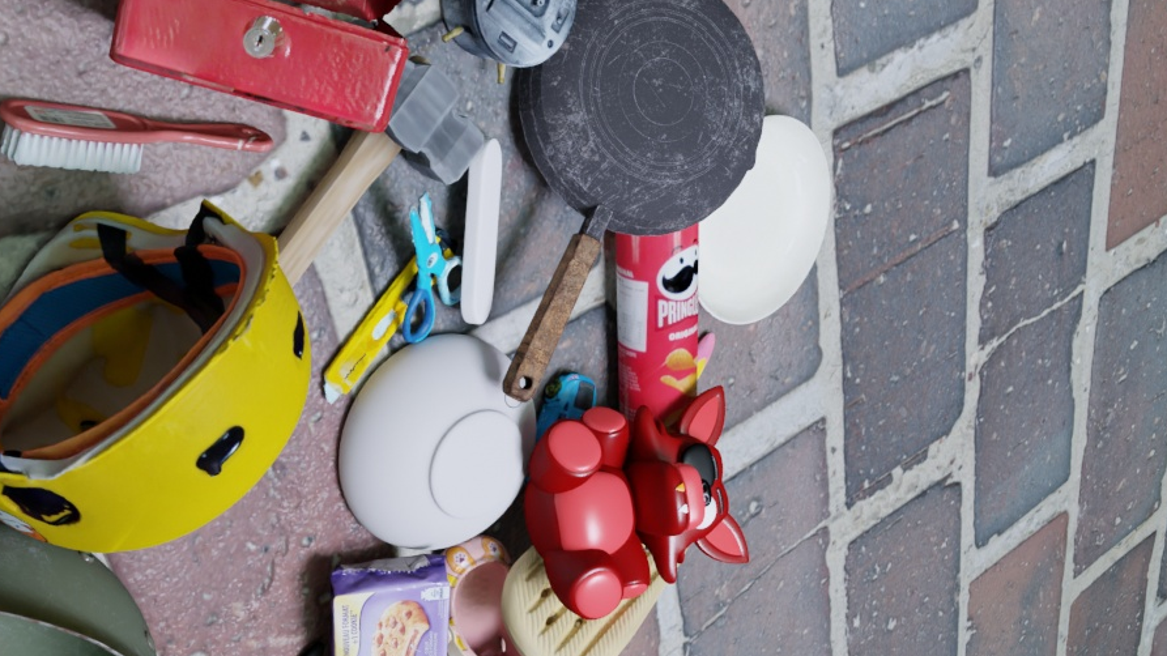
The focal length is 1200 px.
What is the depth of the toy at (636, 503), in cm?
96.3
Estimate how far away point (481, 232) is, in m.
0.884
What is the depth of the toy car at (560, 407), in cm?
101.4
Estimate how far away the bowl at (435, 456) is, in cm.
92.9
